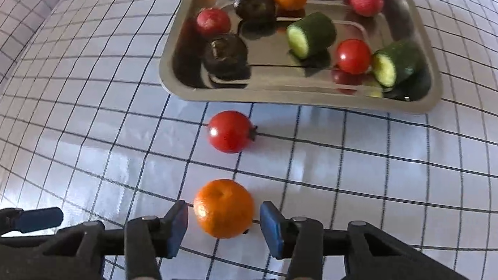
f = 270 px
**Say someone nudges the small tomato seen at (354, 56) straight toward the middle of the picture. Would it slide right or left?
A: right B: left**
B

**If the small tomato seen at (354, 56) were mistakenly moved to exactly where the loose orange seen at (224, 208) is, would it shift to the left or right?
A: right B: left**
B

